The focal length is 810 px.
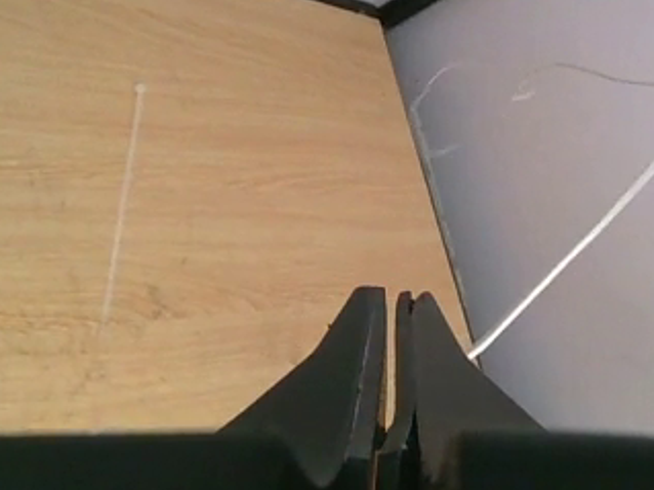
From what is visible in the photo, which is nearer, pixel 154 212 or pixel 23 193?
pixel 23 193

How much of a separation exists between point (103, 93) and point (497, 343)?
610 millimetres

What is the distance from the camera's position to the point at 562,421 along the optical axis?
1.002 m

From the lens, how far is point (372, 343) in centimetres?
11.0

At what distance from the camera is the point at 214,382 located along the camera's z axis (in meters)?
0.703

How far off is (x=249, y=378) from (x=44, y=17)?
1.184 feet

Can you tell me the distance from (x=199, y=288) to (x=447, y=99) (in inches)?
20.81

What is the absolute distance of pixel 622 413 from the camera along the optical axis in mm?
949

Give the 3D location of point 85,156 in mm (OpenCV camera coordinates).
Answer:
(-202, -75, 681)

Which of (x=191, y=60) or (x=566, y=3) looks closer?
(x=191, y=60)

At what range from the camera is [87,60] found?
0.712 meters

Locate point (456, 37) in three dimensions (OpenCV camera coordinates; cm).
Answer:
(18.0, -29.0, 108.7)

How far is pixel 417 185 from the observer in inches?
40.47

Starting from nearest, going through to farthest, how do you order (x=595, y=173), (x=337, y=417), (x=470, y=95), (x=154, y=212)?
(x=337, y=417), (x=154, y=212), (x=595, y=173), (x=470, y=95)

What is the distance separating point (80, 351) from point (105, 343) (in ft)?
0.074

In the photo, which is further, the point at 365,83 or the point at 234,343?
the point at 365,83

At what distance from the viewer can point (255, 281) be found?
77.5cm

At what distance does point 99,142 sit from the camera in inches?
27.35

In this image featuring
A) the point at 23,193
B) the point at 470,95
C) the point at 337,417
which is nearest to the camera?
the point at 337,417

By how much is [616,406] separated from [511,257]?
0.754ft

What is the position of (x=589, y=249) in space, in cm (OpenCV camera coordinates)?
(32.6, 0.3, 96.9)

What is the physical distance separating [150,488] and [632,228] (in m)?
0.973

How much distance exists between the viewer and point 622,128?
3.063ft
